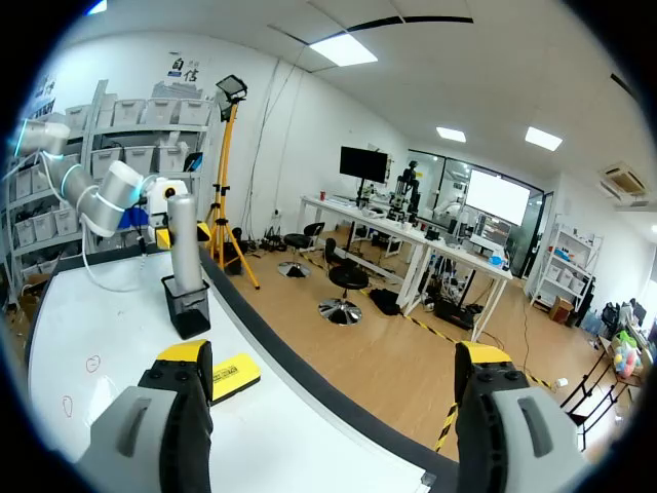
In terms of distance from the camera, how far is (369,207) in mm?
2341

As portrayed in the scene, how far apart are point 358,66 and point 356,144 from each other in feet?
5.529

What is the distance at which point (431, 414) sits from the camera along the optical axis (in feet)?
2.992

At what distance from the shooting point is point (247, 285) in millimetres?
1919

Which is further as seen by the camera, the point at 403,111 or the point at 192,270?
the point at 403,111

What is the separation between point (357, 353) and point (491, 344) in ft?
4.641

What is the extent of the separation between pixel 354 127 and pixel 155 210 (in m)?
4.015

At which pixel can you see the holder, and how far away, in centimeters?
(187, 304), 30.2 centimeters

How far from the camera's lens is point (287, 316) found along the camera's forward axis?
5.332ft

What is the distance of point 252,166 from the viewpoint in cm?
243.3

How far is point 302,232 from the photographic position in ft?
9.550

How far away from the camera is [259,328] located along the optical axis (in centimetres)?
40.7

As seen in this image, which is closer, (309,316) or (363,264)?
(309,316)

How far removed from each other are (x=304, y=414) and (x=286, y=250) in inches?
106.67

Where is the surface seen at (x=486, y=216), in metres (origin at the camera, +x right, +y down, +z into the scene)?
(1.394, -0.322, 1.607)

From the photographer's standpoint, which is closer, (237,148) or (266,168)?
(237,148)

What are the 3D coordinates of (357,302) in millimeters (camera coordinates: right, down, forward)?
(228, 484, 2008)

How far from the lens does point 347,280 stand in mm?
1565
